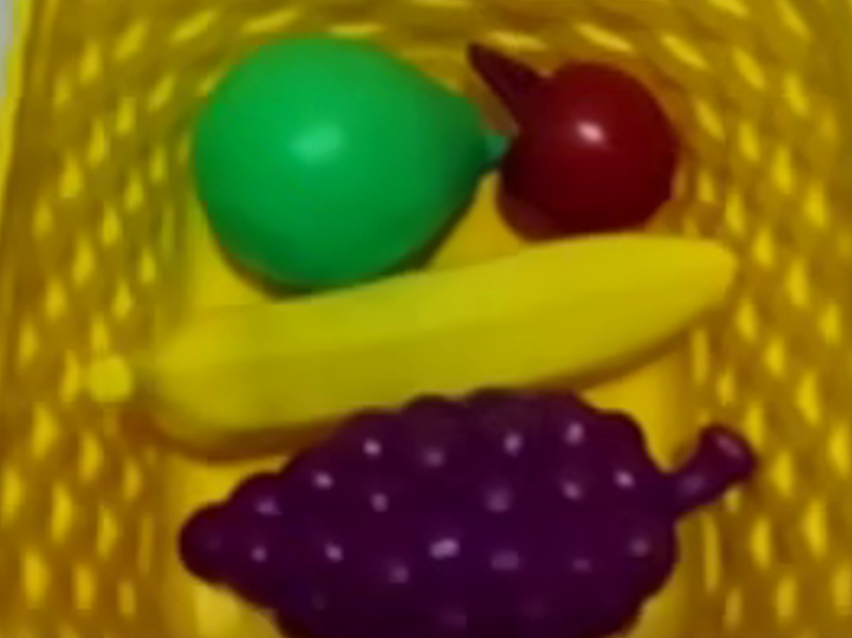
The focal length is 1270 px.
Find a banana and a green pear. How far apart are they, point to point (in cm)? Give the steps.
Banana: at (409, 338), depth ≈ 29.5 cm
Green pear: at (328, 160), depth ≈ 28.7 cm
Difference across the image ≈ 4.6 cm
Depth difference = 29.5 - 28.7 = 0.8 cm
Straight-line distance = √(difference across the image² + depth difference²) = √(4.6² + 0.8²) = 4.7 cm
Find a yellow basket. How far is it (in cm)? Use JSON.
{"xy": [24, 474], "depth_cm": 23.5}
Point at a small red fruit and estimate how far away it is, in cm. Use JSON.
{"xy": [587, 144], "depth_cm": 30.6}
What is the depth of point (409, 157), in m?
0.293
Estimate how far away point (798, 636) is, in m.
0.253
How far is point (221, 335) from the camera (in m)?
0.283
